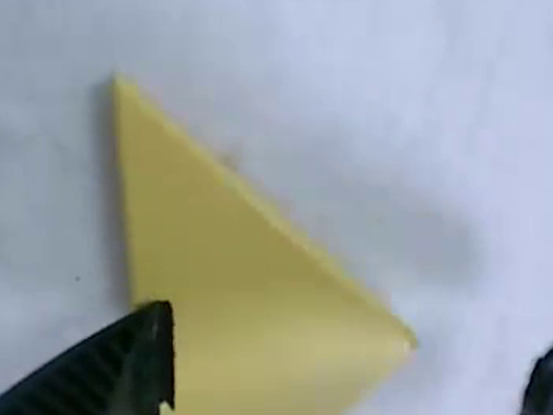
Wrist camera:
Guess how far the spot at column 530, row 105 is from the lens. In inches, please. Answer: 5.0 in.
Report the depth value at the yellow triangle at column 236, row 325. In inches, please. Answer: 4.9 in.
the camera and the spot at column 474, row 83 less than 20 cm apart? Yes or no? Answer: Yes.
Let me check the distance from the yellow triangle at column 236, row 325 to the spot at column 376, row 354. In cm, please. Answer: 2.6 cm.
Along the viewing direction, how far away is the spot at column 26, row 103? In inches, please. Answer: 4.6 in.
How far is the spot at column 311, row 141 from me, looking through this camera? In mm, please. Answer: 124 mm.
